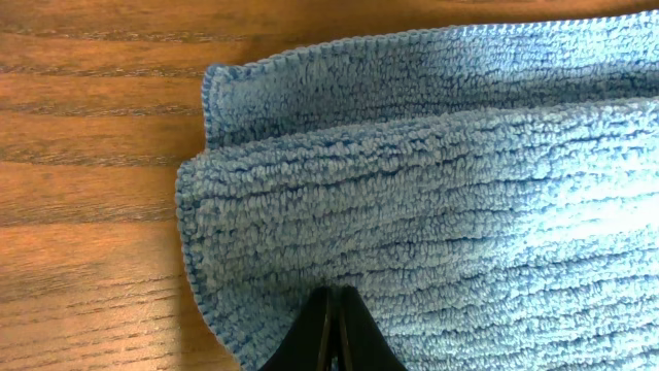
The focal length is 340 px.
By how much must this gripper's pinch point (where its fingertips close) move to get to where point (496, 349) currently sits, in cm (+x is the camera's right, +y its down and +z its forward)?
(4.8, 1.4, 0.0)

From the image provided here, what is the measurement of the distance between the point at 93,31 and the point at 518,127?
0.112 metres

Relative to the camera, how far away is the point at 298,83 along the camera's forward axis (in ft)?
0.278

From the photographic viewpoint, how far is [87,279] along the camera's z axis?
90mm

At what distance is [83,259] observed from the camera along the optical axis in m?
0.089

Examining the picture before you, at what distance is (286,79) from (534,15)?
8.0 centimetres

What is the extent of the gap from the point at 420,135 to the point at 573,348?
0.080m

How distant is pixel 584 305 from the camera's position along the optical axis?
0.317 ft

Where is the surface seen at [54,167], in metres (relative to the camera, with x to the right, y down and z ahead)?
(-0.073, -0.005, 0.087)

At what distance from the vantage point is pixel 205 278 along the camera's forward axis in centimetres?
8.2

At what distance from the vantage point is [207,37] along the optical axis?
89 millimetres

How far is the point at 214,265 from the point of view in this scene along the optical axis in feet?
0.266

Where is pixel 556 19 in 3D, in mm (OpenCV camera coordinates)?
(69, -51, 102)

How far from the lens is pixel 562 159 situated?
86 mm

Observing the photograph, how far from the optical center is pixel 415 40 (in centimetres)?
8.8

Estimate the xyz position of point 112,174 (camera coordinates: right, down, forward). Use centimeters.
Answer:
(-5.9, -0.3, 8.9)

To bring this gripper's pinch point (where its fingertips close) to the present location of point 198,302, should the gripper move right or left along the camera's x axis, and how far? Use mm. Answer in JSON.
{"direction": "left", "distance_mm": 32}

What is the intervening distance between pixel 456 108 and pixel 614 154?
0.043m

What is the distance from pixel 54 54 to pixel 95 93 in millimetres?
13

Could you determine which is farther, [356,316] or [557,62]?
[557,62]

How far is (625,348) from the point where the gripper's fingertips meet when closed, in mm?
93

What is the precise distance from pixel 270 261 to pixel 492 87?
0.077 m
